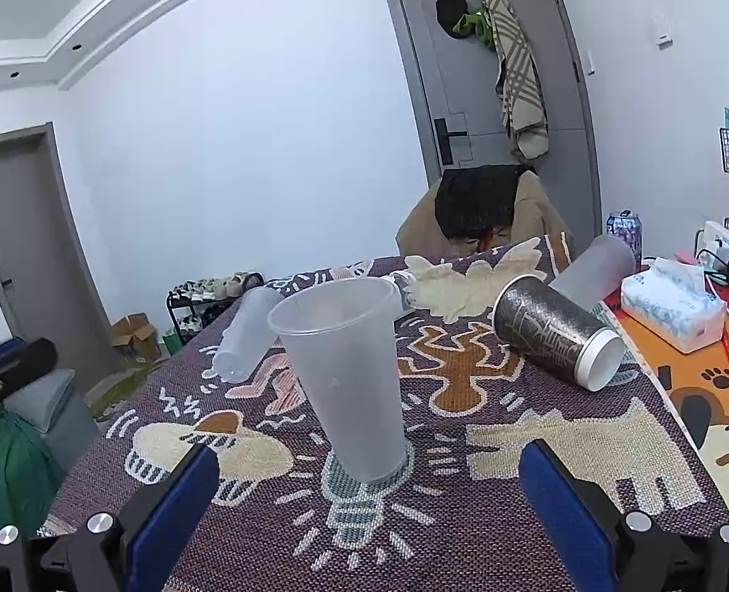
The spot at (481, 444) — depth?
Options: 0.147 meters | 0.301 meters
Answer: 0.301 meters
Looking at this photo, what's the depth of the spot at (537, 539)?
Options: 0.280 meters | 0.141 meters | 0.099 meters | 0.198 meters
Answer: 0.198 meters
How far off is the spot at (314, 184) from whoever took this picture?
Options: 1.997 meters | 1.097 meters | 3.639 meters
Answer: 1.997 meters
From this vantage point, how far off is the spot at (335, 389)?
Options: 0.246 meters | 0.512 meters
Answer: 0.246 meters
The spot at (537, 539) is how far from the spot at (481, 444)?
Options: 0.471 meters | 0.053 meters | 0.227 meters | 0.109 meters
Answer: 0.109 meters
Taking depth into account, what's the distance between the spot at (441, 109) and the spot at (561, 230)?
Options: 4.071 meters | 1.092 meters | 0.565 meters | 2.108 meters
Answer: 1.092 meters
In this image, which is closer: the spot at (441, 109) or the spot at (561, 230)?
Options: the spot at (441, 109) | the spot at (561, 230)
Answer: the spot at (561, 230)
